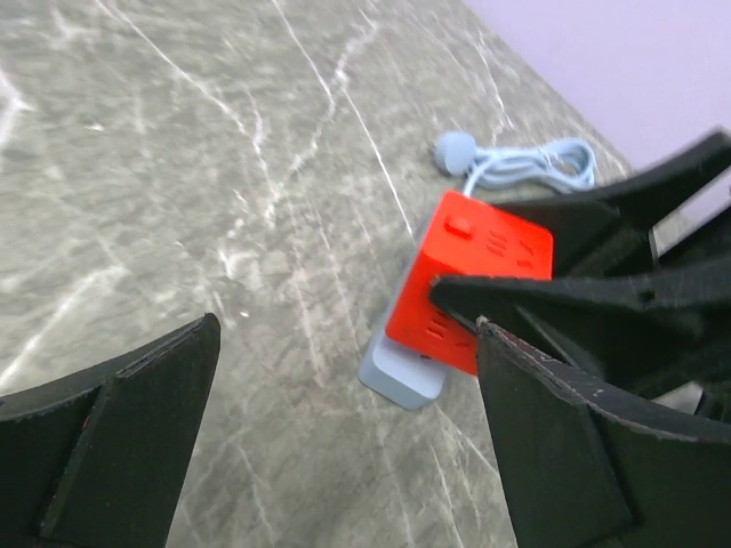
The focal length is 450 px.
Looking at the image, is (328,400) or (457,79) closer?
(328,400)

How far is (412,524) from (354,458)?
0.04 meters

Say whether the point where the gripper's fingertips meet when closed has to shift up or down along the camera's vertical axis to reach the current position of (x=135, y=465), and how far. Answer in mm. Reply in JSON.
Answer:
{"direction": "down", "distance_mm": 24}

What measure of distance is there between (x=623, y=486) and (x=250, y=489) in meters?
0.18

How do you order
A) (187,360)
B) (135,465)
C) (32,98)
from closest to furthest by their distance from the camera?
(135,465)
(187,360)
(32,98)

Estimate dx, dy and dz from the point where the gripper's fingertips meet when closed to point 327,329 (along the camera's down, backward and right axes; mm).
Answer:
(14, -121, -16)

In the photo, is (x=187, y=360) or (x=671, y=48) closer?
(x=187, y=360)

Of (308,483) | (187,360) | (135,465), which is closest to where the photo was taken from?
(135,465)

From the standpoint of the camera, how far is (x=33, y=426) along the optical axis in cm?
6.7

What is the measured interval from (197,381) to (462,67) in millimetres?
539

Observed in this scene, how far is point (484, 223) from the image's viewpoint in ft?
0.70

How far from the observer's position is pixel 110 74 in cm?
31.0

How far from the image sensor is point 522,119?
21.37 inches

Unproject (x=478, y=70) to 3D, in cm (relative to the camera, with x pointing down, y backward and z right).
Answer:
(-26.5, -56.9, 14.6)

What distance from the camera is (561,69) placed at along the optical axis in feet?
2.11

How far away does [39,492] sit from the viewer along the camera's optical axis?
0.226 ft

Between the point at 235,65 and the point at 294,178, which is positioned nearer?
the point at 294,178

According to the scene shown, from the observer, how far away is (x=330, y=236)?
0.31 meters

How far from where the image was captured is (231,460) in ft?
0.69

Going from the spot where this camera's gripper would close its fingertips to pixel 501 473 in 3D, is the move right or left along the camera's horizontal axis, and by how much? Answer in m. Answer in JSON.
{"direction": "right", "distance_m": 0.043}

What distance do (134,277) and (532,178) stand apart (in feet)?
1.24

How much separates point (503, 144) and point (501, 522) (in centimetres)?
37.8

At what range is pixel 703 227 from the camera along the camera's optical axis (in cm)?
19.6

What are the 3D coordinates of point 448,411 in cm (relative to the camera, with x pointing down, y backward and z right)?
(8.2, -27.3, 5.2)

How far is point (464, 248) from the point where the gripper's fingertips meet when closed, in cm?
7.5

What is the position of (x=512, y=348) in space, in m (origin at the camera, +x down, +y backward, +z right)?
(0.019, -0.115, 0.038)

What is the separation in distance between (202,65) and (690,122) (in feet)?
1.92
